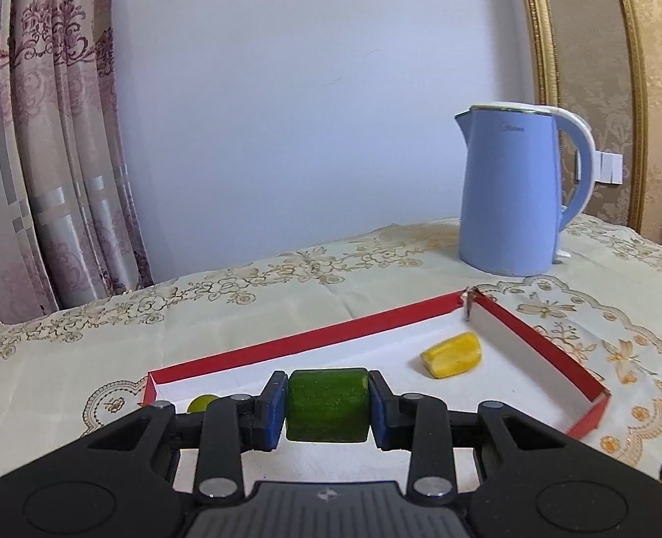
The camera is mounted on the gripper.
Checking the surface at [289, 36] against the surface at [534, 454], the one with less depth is the surface at [534, 454].
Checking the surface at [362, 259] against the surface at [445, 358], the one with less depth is the surface at [445, 358].
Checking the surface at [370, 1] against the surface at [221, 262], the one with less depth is the surface at [370, 1].
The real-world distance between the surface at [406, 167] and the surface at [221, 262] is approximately 66.7 centimetres.
